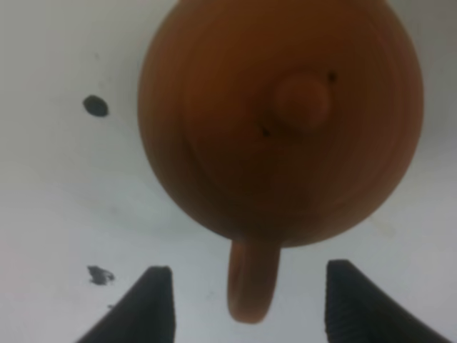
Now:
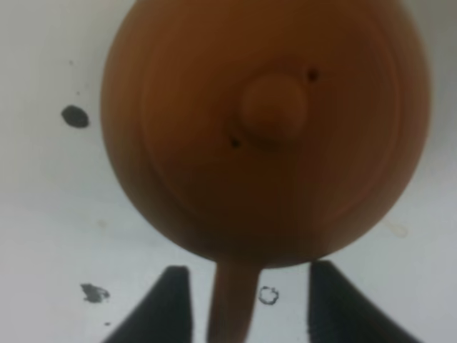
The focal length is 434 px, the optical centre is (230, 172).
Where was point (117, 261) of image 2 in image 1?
[123, 245]
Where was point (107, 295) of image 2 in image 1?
[112, 278]
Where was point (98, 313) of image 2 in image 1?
[101, 295]
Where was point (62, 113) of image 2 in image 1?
[83, 103]
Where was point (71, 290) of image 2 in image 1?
[76, 271]
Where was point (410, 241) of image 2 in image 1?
[394, 238]
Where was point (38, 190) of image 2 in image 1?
[54, 173]
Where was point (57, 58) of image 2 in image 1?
[84, 52]
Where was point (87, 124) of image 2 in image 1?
[107, 113]
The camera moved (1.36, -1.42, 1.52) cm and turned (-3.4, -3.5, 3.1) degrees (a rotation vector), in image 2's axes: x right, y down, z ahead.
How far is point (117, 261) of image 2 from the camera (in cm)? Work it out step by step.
Same point in image 1: (123, 245)
Lens distortion: small
Without the rotation = (123, 245) rotated by (3.4, 3.5, -3.1) degrees = (155, 223)
Parallax in x = 155 - 117 = 38 px
Pixels from centre = 155 - 230 = -75 px
Depth = (focal length * move right - pixels from centre * move ahead) / parallax = (434 * 1.36 - (-75) * 1.52) / 38 = (590.24 - (-114)) / 38 = 704.24 / 38 = 18.5 cm
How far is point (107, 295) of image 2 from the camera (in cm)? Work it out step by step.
Same point in image 1: (112, 278)
Lens distortion: small
Without the rotation = (112, 278) rotated by (3.4, 3.5, -3.1) degrees = (146, 255)
Parallax in y = 255 - 295 = -40 px
Pixels from centre = 255 - 172 = 83 px
Depth = (focal length * move down - pixels from centre * move ahead) / parallax = (434 * (-1.42) - 83 * 1.52) / (-40) = (-616.28 - 126.16) / (-40) = -742.44 / (-40) = 18.6 cm
